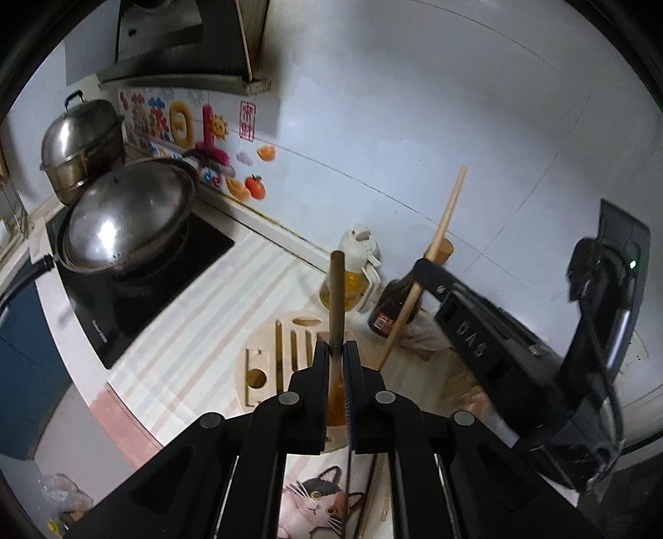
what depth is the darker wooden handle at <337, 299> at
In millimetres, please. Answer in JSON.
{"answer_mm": 126}

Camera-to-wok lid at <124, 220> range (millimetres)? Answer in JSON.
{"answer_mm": 327}

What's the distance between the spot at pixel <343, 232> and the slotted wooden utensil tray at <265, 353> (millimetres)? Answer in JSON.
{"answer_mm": 301}

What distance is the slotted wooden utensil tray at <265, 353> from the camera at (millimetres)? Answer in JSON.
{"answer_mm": 227}

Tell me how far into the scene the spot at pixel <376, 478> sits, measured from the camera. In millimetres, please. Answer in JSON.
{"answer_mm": 329}

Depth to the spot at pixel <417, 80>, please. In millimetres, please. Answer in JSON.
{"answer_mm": 226}

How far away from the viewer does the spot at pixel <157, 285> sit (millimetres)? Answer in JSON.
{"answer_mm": 438}

